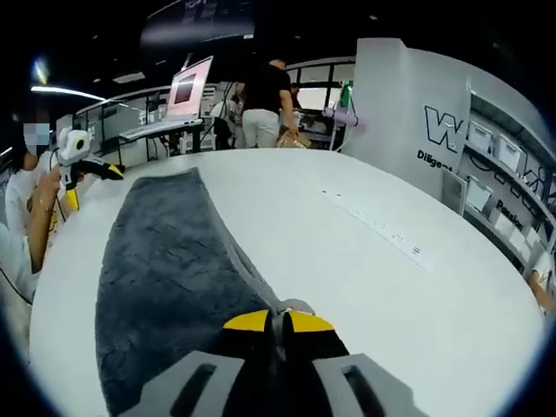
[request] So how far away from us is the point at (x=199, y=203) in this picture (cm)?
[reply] 25.0 cm.
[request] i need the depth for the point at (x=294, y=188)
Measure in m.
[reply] 0.401 m.
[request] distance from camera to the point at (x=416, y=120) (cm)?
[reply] 153.8 cm.
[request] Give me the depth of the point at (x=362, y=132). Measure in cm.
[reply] 213.2 cm.
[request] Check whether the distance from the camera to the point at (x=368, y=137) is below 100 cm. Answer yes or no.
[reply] No.
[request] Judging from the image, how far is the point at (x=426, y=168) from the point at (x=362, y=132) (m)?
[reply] 1.008 m.
